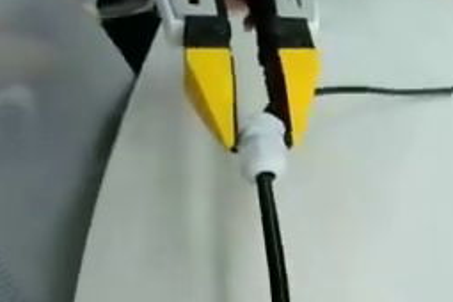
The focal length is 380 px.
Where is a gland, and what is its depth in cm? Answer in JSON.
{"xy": [262, 141], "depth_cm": 15.6}
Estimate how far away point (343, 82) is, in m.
0.358
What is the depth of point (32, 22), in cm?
26.9
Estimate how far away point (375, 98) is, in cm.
33.4
